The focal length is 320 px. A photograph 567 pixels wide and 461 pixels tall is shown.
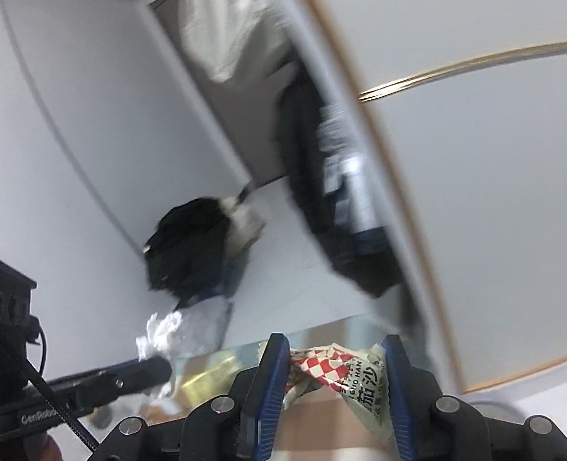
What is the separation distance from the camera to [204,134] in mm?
2434

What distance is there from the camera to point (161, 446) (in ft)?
0.210

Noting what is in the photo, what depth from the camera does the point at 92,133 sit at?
55.95 inches

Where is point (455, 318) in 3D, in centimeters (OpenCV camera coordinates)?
(23.3, 11.8, 37.6)

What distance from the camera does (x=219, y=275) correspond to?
1.372m

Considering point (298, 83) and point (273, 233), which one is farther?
point (273, 233)

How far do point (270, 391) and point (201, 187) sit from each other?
7.252ft

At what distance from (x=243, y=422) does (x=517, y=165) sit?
0.321m

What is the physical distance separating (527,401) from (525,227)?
1.596ft

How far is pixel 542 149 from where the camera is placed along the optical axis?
0.231m

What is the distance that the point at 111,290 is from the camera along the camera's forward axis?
50.02 inches

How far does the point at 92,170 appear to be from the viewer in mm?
1369

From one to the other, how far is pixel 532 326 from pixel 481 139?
322 mm

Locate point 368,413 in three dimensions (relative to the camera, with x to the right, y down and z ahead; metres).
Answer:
(0.028, 0.064, 0.095)

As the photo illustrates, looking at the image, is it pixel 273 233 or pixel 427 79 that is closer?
pixel 427 79

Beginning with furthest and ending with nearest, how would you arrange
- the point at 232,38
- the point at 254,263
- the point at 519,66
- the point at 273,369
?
the point at 254,263 → the point at 232,38 → the point at 519,66 → the point at 273,369

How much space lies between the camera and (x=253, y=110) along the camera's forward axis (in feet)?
7.905
